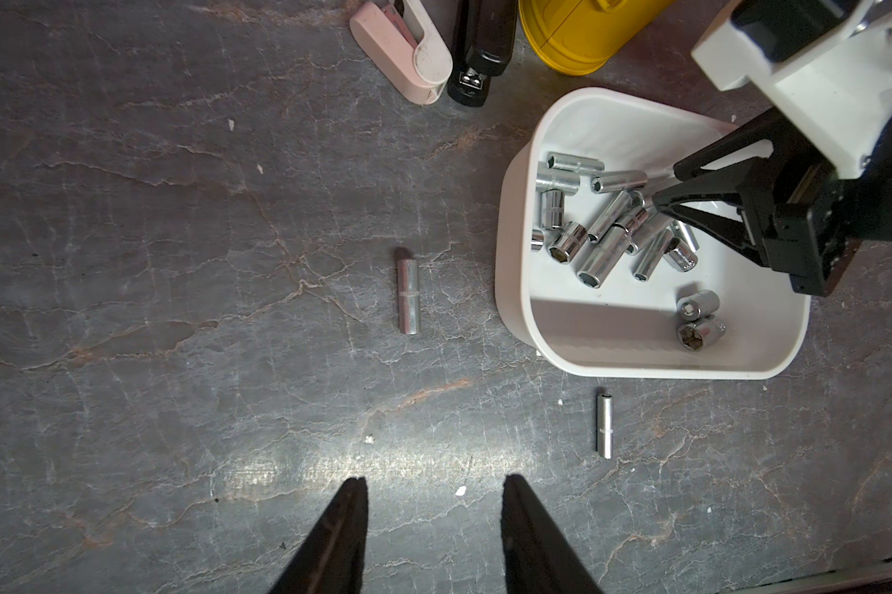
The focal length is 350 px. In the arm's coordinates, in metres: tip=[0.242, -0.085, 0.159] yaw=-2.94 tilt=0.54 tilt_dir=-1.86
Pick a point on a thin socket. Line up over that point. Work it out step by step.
Thin socket: pixel (408, 268)
Where the gripper would land: (374, 375)
Offset right in the picture ≈ 0.021 m
Offset up in the picture ≈ 0.069 m
Picture right, in the arm's axes = (cos(yaw), sin(yaw)) = (cos(-2.94), sin(-2.94)) = (-0.980, -0.200)
Picture up, in the arm's axes = (-sin(yaw), cos(yaw)) = (0.200, -0.980)
Move = offset right · picture right + offset up · picture up = 0.021 · (-0.980, -0.200) + 0.069 · (0.200, -0.980) = (-0.007, -0.072) m
Goal = tip + move = (0.242, -0.085) + (-0.007, -0.072) = (0.235, -0.157) m
Distance to move = √((-0.007)² + (-0.072)²) = 0.072 m
Lined up before the move (within 0.02 m)? 0.072 ≥ 0.02, so no
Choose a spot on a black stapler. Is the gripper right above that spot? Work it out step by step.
Black stapler: pixel (483, 32)
Where the gripper would land: (374, 375)
Offset right in the picture ≈ 0.062 m
Offset up in the picture ≈ 0.204 m
Picture right, in the arm's axes = (cos(yaw), sin(yaw)) = (cos(-2.94), sin(-2.94)) = (-0.980, -0.200)
Picture up, in the arm's axes = (-sin(yaw), cos(yaw)) = (0.200, -0.980)
Move = offset right · picture right + offset up · picture up = 0.062 · (-0.980, -0.200) + 0.204 · (0.200, -0.980) = (-0.020, -0.212) m
Goal = tip + move = (0.242, -0.085) + (-0.020, -0.212) = (0.222, -0.297) m
Distance to move = √((-0.020)² + (-0.212)²) = 0.213 m
Lined up (within 0.02 m)? 0.213 ≥ 0.02, so no
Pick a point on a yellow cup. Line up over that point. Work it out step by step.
Yellow cup: pixel (578, 27)
Where the gripper would land: (374, 375)
Offset right in the picture ≈ 0.133 m
Offset up in the picture ≈ 0.222 m
Picture right, in the arm's axes = (cos(yaw), sin(yaw)) = (cos(-2.94), sin(-2.94)) = (-0.980, -0.200)
Picture up, in the arm's axes = (-sin(yaw), cos(yaw)) = (0.200, -0.980)
Move = offset right · picture right + offset up · picture up = 0.133 · (-0.980, -0.200) + 0.222 · (0.200, -0.980) = (-0.086, -0.244) m
Goal = tip + move = (0.242, -0.085) + (-0.086, -0.244) = (0.156, -0.329) m
Distance to move = √((-0.086)² + (-0.244)²) = 0.259 m
Lined up before the move (within 0.02 m)? 0.259 ≥ 0.02, so no
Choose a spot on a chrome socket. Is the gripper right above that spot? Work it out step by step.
Chrome socket: pixel (701, 332)
Where the gripper would land: (374, 375)
Offset right in the picture ≈ 0.272 m
Offset up in the picture ≈ 0.022 m
Picture right, in the arm's axes = (cos(yaw), sin(yaw)) = (cos(-2.94), sin(-2.94)) = (-0.980, -0.200)
Picture up, in the arm's axes = (-sin(yaw), cos(yaw)) = (0.200, -0.980)
Move = offset right · picture right + offset up · picture up = 0.272 · (-0.980, -0.200) + 0.022 · (0.200, -0.980) = (-0.262, -0.076) m
Goal = tip + move = (0.242, -0.085) + (-0.262, -0.076) = (-0.020, -0.161) m
Distance to move = √((-0.262)² + (-0.076)²) = 0.273 m
Lined up (within 0.02 m)? 0.273 ≥ 0.02, so no
